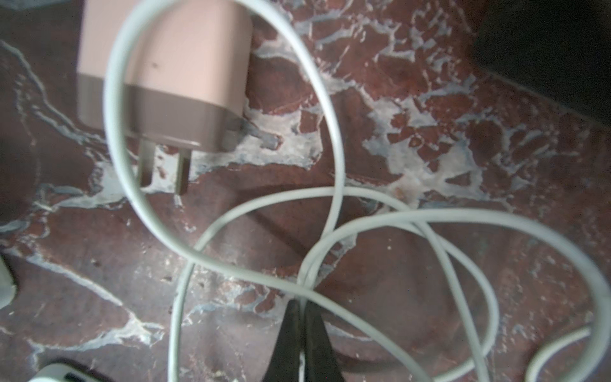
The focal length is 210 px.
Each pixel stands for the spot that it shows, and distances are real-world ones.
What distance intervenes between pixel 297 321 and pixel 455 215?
75 mm

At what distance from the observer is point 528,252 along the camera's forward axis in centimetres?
9.6

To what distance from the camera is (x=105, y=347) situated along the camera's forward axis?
101mm

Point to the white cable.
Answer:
(198, 261)

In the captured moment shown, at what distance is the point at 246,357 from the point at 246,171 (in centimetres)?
8.3

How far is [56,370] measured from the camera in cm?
10.0

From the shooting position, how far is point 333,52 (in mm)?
82

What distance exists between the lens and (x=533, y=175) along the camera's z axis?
91 millimetres

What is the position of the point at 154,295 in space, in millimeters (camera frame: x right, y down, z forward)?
(-66, 45, 97)

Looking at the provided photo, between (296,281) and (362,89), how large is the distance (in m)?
0.081

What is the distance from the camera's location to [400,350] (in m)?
0.099

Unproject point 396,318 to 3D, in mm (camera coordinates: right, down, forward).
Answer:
(45, 57, 100)

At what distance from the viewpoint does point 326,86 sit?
8.4 centimetres

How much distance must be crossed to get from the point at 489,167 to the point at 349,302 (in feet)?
0.267

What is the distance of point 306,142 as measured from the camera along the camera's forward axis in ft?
0.286
